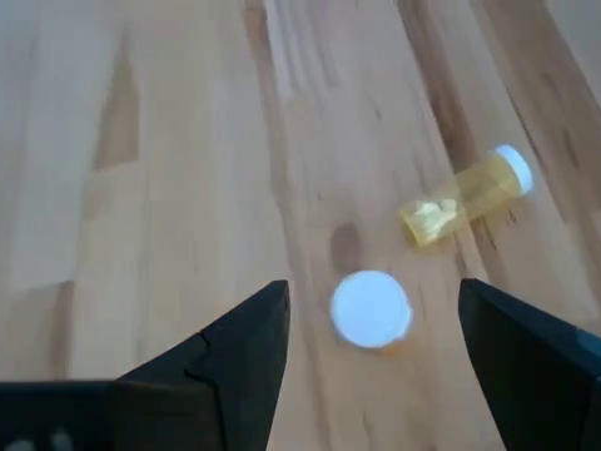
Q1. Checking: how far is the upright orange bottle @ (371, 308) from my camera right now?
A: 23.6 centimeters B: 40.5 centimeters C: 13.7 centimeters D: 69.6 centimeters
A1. C

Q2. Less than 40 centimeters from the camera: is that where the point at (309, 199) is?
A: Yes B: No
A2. A

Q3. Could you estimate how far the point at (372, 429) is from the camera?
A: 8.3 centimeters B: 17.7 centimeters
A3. B

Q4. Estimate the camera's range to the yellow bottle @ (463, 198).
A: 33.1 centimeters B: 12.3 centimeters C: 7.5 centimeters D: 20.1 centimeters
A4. D

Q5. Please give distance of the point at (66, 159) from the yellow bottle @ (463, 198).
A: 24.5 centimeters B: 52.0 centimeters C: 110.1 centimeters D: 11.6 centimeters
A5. A

